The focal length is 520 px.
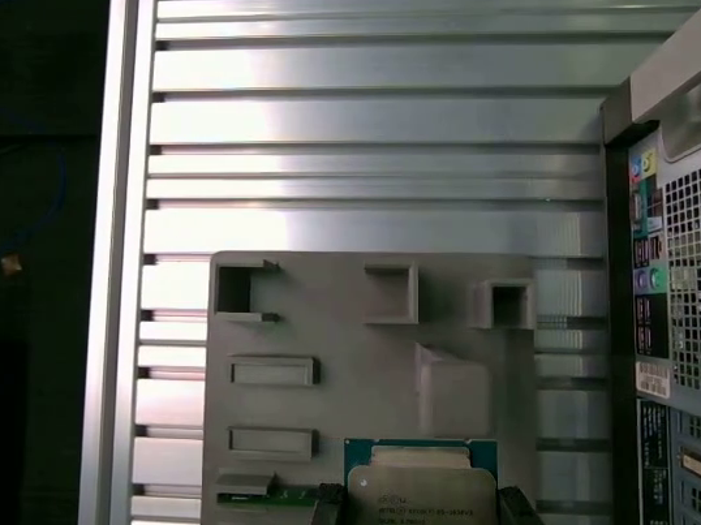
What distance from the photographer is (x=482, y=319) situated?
0.30m

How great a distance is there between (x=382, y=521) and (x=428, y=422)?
0.239 ft

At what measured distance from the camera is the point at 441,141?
0.36 meters

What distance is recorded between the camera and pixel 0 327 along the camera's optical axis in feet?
3.98

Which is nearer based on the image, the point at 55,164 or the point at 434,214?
the point at 434,214

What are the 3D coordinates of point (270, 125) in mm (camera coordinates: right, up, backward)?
(-57, 97, -366)

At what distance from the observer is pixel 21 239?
123.3 centimetres

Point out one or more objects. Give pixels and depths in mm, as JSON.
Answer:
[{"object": "cpu", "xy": [420, 523], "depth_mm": 131}]

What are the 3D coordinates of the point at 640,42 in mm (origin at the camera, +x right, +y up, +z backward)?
(199, 151, -352)

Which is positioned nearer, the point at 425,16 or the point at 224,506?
the point at 224,506

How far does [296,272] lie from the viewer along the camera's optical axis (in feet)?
1.15

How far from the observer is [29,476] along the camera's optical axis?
3.861 ft

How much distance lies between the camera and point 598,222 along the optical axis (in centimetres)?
34.5

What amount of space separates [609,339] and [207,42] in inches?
13.56

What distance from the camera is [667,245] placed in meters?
0.28

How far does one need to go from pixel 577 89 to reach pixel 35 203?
128.0 centimetres

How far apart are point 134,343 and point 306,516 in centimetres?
16.6

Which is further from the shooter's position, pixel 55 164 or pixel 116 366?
pixel 55 164
